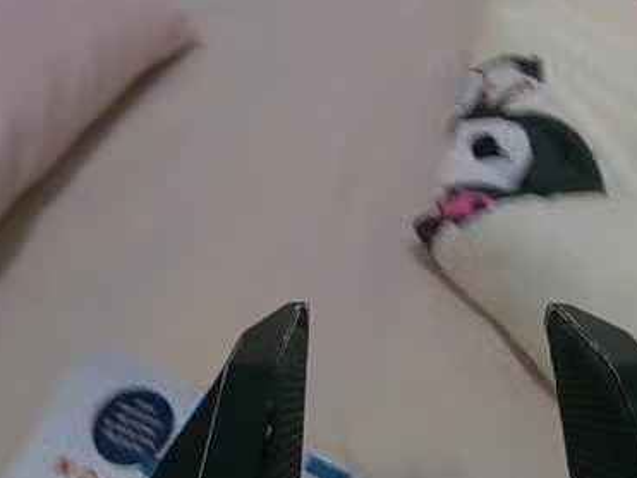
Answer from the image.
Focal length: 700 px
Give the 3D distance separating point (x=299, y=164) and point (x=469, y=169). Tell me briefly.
The distance from point (x=299, y=164) to point (x=469, y=169) is 5.0 inches.

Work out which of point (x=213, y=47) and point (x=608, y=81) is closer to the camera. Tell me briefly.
Comparing point (x=213, y=47) and point (x=608, y=81), the smaller distance from the camera belongs to point (x=608, y=81).

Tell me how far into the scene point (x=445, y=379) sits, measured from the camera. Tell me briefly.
Point (x=445, y=379) is at a depth of 15.2 inches.

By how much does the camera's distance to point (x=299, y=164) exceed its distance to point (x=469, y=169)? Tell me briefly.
The difference in camera distance, point (x=299, y=164) minus point (x=469, y=169), is 2.8 inches.

